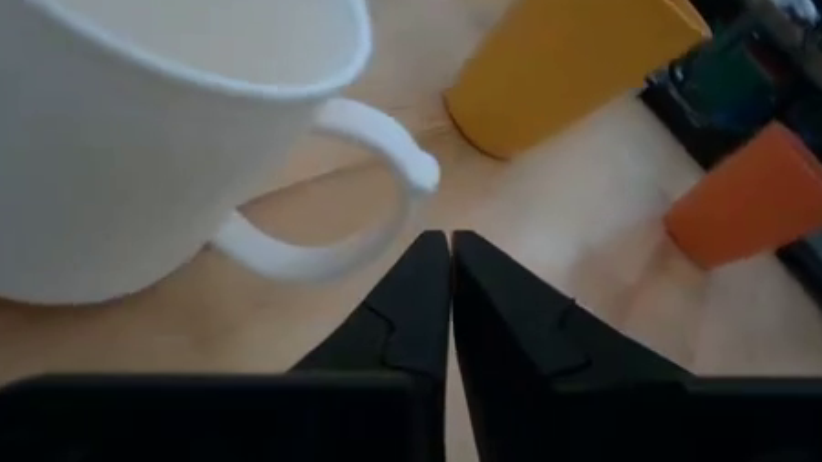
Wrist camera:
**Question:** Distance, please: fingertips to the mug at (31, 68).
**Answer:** 3.0 inches

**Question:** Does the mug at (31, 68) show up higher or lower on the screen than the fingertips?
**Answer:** higher

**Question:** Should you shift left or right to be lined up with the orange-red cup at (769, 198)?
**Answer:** right

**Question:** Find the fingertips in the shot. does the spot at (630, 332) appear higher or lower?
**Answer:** lower

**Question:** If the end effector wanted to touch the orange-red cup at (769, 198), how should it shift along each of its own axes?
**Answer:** right by 9.6 inches, down by 4.2 inches and forward by 10.8 inches

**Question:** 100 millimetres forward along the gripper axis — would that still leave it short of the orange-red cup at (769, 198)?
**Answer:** yes

